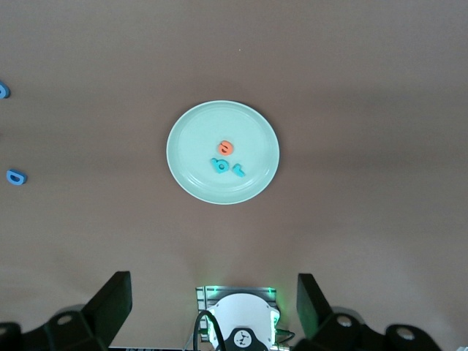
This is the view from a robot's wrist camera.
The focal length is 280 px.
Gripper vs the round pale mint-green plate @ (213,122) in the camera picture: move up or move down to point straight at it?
up
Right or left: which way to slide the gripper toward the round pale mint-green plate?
left
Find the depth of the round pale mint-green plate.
about 19.4in
